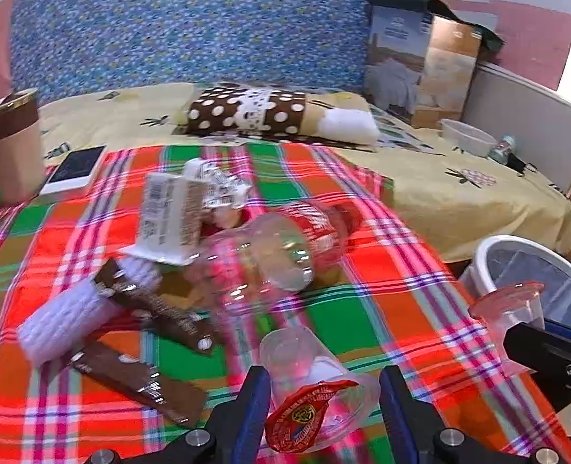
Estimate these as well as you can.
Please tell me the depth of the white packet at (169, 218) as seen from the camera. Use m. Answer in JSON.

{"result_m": 0.221}

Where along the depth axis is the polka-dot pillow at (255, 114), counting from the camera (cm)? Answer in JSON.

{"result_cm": 76.0}

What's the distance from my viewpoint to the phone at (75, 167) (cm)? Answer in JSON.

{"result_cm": 37.8}

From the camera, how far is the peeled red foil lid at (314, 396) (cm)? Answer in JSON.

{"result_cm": 9.7}

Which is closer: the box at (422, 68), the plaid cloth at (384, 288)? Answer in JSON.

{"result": "plaid cloth"}

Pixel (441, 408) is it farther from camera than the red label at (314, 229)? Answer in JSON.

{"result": false}

